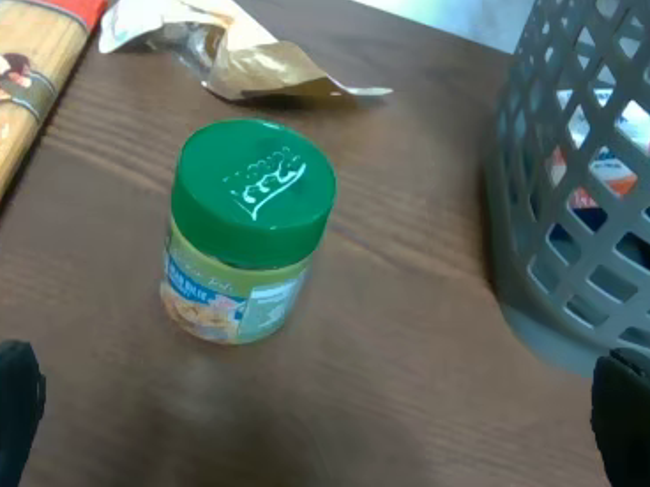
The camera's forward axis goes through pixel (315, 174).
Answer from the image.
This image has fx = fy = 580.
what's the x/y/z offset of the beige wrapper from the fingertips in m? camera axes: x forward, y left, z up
0.311, 0.100, 0.147
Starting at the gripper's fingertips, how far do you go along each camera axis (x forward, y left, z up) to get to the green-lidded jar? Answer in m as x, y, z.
0.131, 0.023, 0.031
